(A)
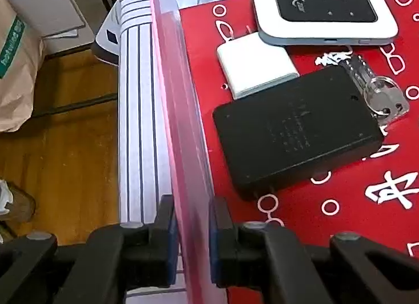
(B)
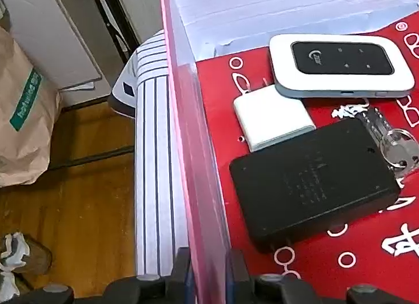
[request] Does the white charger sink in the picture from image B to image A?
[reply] No
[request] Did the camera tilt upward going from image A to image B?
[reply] Yes
